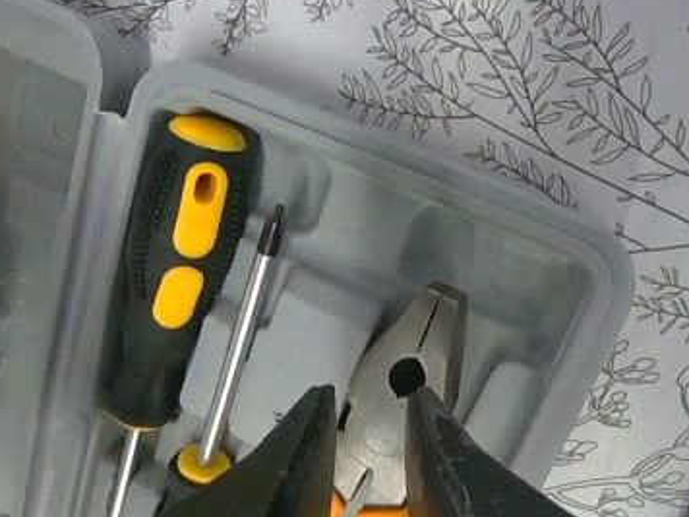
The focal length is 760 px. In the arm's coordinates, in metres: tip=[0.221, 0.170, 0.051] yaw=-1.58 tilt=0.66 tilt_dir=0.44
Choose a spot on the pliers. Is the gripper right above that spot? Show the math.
Pliers: pixel (419, 353)
Where the gripper would land: (405, 361)
Error right in the picture ~ 0.003 m
Error up in the picture ~ 0.002 m
Picture right, in the arm's axes = (cos(yaw), sin(yaw)) = (cos(-1.58), sin(-1.58)) = (-0.009, -1.000)
Picture up, in the arm's axes = (-sin(yaw), cos(yaw)) = (1.000, -0.009)
Move = error right * picture right + error up * picture up = 0.003 * (-0.009, -1.000) + 0.002 * (1.000, -0.009) = (0.002, -0.003) m
Goal = tip + move = (0.221, 0.170) + (0.002, -0.003) = (0.223, 0.167) m
Distance to move = sqrt(0.002**2 + (-0.003)**2) = 0.004 m
Lined up (within 0.02 m)? 0.004 < 0.02, so yes
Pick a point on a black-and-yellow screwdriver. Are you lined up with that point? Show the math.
Black-and-yellow screwdriver: pixel (200, 173)
Where the gripper would land: (405, 361)
Error right in the picture ~ -0.047 m
Error up in the picture ~ 0.042 m
Picture right, in the arm's axes = (cos(yaw), sin(yaw)) = (cos(-1.58), sin(-1.58)) = (-0.009, -1.000)
Picture up, in the arm's axes = (-sin(yaw), cos(yaw)) = (1.000, -0.009)
Move = error right * picture right + error up * picture up = -0.047 * (-0.009, -1.000) + 0.042 * (1.000, -0.009) = (0.042, 0.047) m
Goal = tip + move = (0.221, 0.170) + (0.042, 0.047) = (0.263, 0.217) m
Distance to move = sqrt(0.042**2 + 0.047**2) = 0.063 m
Lined up (within 0.02 m)? 0.063 >= 0.02, so no
